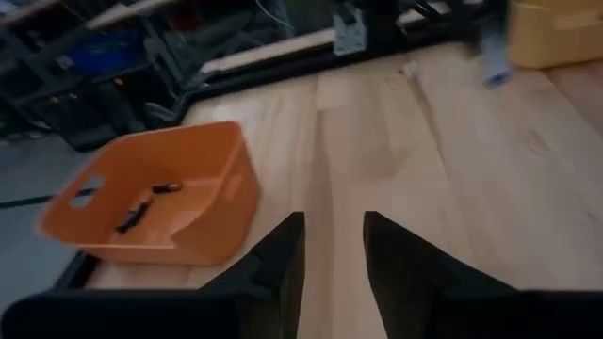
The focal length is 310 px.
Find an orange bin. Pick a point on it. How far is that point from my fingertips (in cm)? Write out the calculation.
Where the fingertips would meet: pixel (331, 225), depth: about 11.0 cm
Orange bin: pixel (161, 203), depth: about 38.9 cm
Forward = object depth - fingertip depth = 38.9 - 11.0 = 27.9 cm
Right of the fingertips: about -19.2 cm
Down from the fingertips: about 2.1 cm
Distance = sqrt(forward^2 + right^2 + down^2) = sqrt(27.9^2 + (-19.2)^2 + 2.1^2) = 33.9 cm
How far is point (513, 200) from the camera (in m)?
0.25
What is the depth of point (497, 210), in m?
0.25
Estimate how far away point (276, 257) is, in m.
0.07
